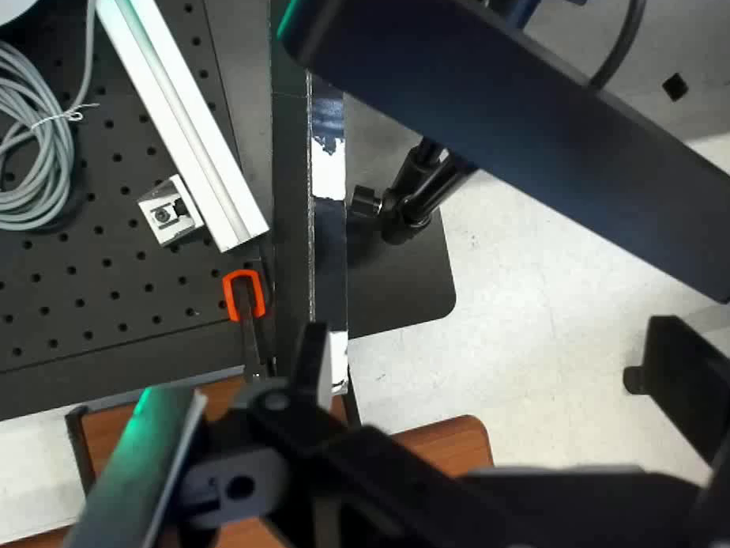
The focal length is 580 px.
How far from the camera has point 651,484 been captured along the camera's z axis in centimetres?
9.1

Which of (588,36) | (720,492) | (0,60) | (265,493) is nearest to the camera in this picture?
(720,492)

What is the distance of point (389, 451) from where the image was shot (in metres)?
0.091

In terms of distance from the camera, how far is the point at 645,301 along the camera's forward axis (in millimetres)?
1356

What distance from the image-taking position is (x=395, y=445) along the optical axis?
9.3 centimetres

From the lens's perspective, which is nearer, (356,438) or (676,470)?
(356,438)

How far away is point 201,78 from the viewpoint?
0.453 m

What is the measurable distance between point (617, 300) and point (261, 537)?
1.132m

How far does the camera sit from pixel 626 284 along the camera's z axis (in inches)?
53.10

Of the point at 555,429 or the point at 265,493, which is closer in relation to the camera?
the point at 265,493

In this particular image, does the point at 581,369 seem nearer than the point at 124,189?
No

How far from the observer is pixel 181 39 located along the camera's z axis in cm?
44.8

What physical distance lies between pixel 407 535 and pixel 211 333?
41.0cm

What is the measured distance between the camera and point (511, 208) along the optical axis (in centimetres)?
131.0

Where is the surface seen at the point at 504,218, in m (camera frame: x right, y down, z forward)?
(0.319, -0.126, 1.309)

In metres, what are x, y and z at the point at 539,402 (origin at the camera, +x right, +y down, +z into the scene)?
(0.410, 0.302, 1.337)

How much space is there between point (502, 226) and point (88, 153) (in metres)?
1.007

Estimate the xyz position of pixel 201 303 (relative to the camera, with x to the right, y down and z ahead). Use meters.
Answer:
(-0.128, 0.023, 0.463)

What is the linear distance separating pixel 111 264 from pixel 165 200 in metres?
0.065

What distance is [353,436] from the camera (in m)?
0.096

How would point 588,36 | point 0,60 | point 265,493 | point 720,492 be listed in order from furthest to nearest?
point 588,36 → point 0,60 → point 265,493 → point 720,492

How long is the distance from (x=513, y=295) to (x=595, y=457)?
1.464ft

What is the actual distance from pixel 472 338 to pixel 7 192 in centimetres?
103.5
